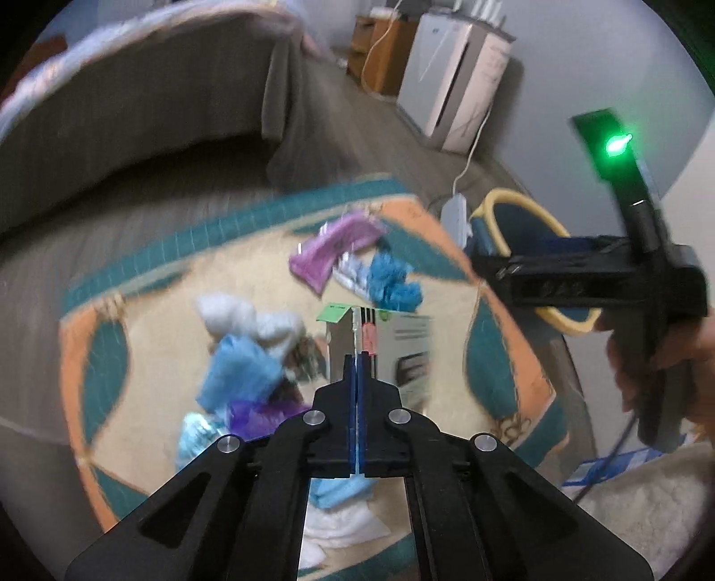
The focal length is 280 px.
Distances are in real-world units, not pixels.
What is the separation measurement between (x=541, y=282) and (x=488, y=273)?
53 mm

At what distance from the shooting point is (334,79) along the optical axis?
1.350m

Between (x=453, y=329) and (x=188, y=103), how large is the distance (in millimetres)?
724

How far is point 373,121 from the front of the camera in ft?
3.345

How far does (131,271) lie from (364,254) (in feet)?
0.888

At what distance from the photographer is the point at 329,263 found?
0.281m

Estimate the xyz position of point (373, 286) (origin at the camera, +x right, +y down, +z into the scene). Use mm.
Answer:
(15, -8, 255)

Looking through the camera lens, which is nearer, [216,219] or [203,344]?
[203,344]

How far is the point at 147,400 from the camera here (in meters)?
0.182

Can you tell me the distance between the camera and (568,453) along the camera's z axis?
38.2cm

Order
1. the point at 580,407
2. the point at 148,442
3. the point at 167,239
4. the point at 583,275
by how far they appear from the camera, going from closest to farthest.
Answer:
the point at 583,275
the point at 148,442
the point at 167,239
the point at 580,407

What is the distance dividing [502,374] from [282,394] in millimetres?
213

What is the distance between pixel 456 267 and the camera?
1.017 feet

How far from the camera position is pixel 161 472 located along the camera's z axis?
15.2 cm

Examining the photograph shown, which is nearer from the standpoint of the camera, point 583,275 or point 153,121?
point 583,275

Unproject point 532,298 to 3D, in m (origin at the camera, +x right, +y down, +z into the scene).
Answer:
(0.087, 0.002, 0.118)

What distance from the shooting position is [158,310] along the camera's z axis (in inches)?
8.87
